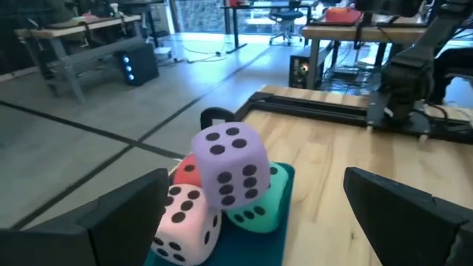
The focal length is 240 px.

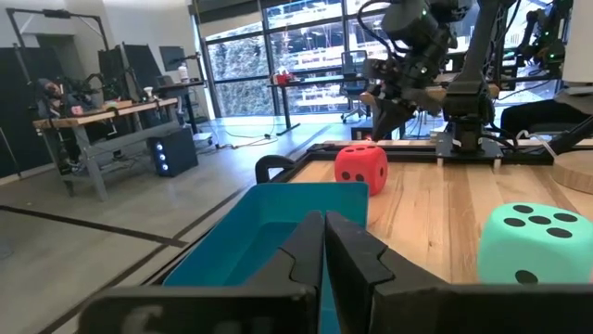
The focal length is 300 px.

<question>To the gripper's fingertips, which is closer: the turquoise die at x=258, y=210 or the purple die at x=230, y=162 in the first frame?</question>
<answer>The purple die</answer>
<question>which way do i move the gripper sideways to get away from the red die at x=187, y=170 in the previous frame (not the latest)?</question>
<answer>Right</answer>
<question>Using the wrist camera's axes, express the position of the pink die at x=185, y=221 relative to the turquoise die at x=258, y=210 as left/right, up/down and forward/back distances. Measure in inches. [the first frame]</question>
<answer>Left: 4 inches, down: 0 inches and back: 1 inch</answer>
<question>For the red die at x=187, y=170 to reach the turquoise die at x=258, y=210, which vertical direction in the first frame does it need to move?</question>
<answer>Down</answer>
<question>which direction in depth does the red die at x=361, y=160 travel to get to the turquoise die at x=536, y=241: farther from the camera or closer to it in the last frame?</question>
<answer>Closer</answer>
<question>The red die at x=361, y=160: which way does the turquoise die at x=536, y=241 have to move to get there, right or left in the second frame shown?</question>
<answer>Left</answer>
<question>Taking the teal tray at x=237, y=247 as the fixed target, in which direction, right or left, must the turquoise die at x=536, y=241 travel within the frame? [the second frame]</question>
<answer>Left</answer>
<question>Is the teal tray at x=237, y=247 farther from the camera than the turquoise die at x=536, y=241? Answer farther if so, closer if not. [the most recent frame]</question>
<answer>Farther</answer>
